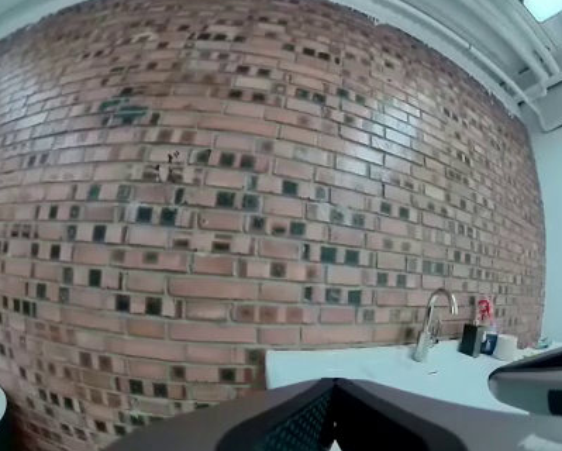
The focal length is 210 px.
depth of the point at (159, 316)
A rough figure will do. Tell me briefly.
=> The depth of the point at (159, 316) is 21 in.
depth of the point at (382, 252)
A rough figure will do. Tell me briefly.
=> The depth of the point at (382, 252) is 25 in.
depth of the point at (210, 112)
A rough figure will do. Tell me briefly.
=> The depth of the point at (210, 112) is 26 in.
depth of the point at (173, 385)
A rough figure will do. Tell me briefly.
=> The depth of the point at (173, 385) is 19 in.
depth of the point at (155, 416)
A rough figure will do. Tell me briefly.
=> The depth of the point at (155, 416) is 18 in.
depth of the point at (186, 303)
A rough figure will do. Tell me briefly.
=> The depth of the point at (186, 303) is 21 in.
